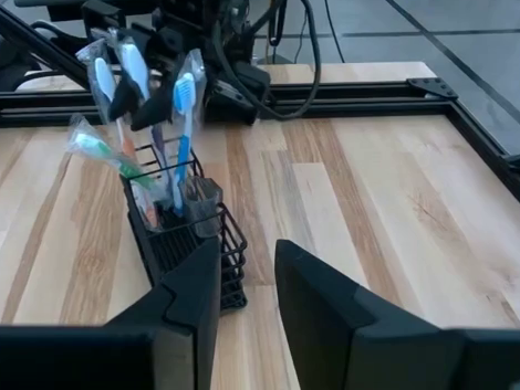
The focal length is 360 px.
Moving straight along its axis, the tool tip reaches the level of the toothbrush @ (185,86) after 7.9 in.
With respect to the fingers, the toothbrush @ (185,86) is located on the left.
In the eye-in-hand camera, the up/down gap between the gripper's aim and the toothbrush @ (185,86) is 1.3 in up.
